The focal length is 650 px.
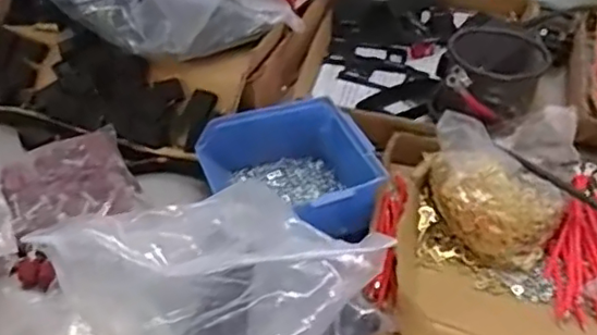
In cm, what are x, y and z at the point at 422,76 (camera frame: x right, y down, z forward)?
(13.7, -10.4, 75.0)

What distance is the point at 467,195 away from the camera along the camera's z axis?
0.533 meters

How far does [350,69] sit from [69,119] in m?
0.318

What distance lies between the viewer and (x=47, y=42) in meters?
0.699

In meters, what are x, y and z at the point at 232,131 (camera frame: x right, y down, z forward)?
(-0.061, -0.034, 0.591)

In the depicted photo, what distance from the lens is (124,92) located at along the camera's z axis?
2.119 feet

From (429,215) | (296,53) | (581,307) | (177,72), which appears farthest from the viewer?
(296,53)

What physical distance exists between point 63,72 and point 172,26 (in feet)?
0.449

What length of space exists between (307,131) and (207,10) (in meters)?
0.149

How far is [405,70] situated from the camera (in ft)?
2.504

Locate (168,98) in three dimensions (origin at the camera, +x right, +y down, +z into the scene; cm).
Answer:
(-13.2, -7.0, 64.2)

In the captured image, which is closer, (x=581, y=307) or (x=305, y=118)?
(x=581, y=307)

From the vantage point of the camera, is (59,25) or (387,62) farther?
(387,62)

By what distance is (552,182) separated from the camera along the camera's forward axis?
22.10 inches

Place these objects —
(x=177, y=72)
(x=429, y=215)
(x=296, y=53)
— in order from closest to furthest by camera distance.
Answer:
1. (x=429, y=215)
2. (x=177, y=72)
3. (x=296, y=53)

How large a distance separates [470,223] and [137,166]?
0.302m

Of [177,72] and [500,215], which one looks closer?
[500,215]

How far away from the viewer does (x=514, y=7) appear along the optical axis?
843 millimetres

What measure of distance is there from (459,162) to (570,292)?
12.7 centimetres

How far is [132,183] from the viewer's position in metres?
0.560

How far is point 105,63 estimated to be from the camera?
650 millimetres

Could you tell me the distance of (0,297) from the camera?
50.0 cm

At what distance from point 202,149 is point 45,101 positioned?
0.205 m
